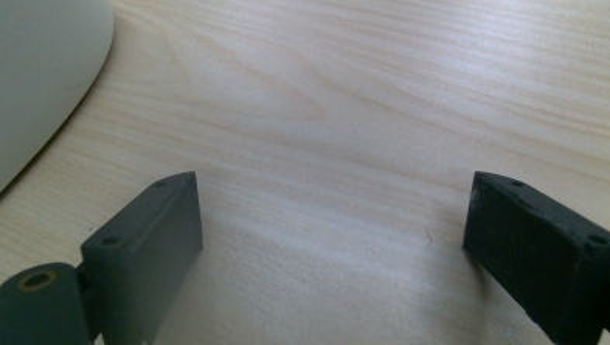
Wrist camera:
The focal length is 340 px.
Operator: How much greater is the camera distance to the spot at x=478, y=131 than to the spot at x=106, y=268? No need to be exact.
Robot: ~7 cm
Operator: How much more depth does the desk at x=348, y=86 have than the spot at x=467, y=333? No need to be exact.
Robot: ~4 cm
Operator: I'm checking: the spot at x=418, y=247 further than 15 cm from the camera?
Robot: no
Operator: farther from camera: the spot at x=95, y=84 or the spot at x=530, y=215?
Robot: the spot at x=95, y=84
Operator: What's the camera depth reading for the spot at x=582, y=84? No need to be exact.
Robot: ~14 cm
